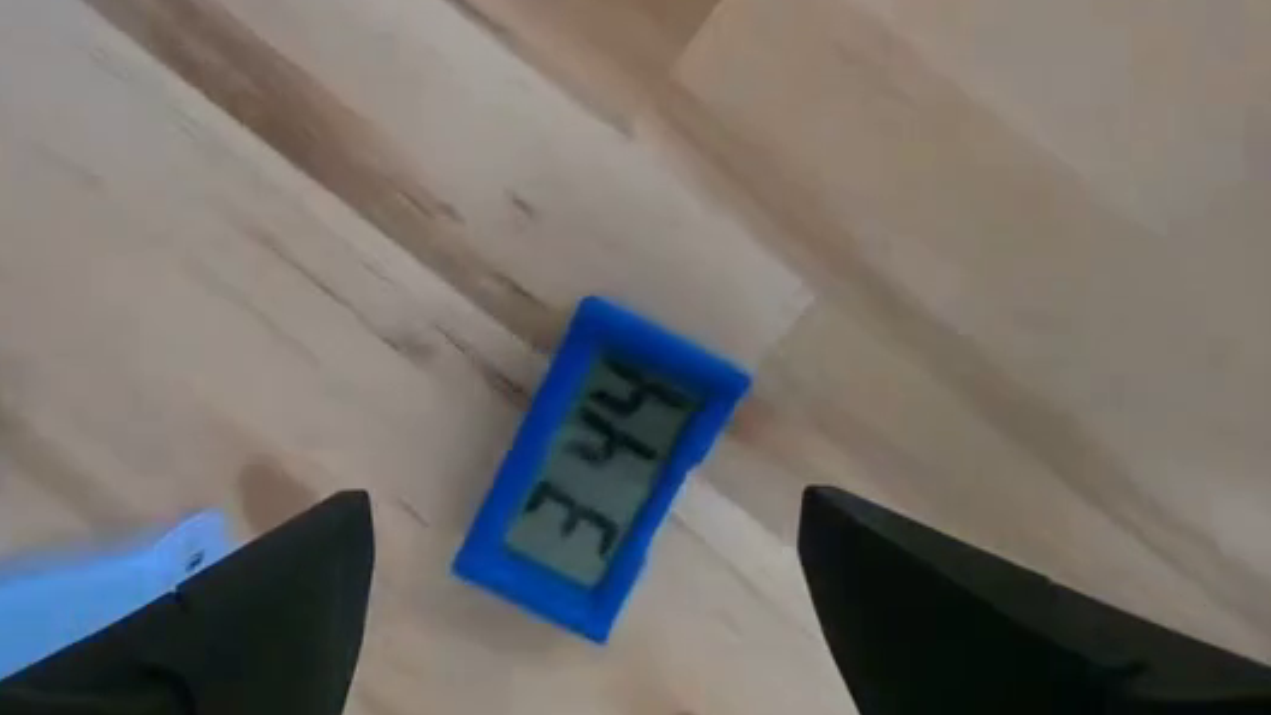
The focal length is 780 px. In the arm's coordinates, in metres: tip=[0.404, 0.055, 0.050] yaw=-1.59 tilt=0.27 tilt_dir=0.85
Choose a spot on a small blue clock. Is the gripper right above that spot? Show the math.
Small blue clock: pixel (603, 473)
Where the gripper would land: (628, 437)
Offset right in the image ≈ -0.004 m
Offset up in the image ≈ -0.008 m
Image right, in the arm's axes = (cos(yaw), sin(yaw)) = (cos(-1.59), sin(-1.59)) = (-0.019, -1.000)
Image up, in the arm's axes = (-sin(yaw), cos(yaw)) = (1.000, -0.019)
Move = offset right × image right + offset up × image up = -0.004 × (-0.019, -1.000) + (-0.008) × (1.000, -0.019) = (-0.008, 0.004) m
Goal = tip + move = (0.404, 0.055) + (-0.008, 0.004) = (0.396, 0.059) m
Length of the move = √((-0.008)² + 0.004²) = 0.009 m
Lined up (within 0.02 m)? 0.009 < 0.02, so yes
